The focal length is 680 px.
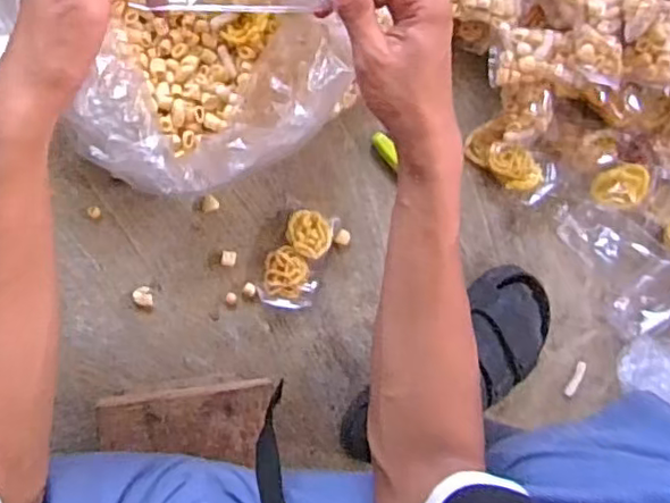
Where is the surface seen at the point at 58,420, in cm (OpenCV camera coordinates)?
(-28.3, 17.3, 68.1)

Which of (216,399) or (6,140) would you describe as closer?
(6,140)

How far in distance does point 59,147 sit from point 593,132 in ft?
1.93

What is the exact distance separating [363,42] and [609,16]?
1.310ft

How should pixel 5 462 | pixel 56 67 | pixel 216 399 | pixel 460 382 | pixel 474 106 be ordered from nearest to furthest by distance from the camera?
1. pixel 56 67
2. pixel 5 462
3. pixel 460 382
4. pixel 216 399
5. pixel 474 106

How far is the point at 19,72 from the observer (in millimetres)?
360

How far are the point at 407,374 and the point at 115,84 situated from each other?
368 millimetres

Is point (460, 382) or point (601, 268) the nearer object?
point (460, 382)

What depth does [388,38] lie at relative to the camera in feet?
1.35

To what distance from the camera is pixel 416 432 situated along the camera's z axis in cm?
46.5

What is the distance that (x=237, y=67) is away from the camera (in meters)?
0.68

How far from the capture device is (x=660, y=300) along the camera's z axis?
32.50 inches

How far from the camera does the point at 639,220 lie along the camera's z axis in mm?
812

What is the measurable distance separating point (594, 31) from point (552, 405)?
41.8 cm

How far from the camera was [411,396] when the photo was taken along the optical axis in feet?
1.53

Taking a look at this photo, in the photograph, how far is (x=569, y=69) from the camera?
71.3 cm

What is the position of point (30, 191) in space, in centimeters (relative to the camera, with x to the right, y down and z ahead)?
(-17.9, -3.5, 38.4)

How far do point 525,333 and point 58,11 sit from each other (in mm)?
571

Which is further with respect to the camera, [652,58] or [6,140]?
[652,58]

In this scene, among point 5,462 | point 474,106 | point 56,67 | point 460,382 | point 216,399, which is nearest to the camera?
point 56,67

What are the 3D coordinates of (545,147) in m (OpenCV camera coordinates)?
(0.238, -0.120, 0.786)

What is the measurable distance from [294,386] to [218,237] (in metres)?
0.18

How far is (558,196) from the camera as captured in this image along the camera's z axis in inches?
31.55
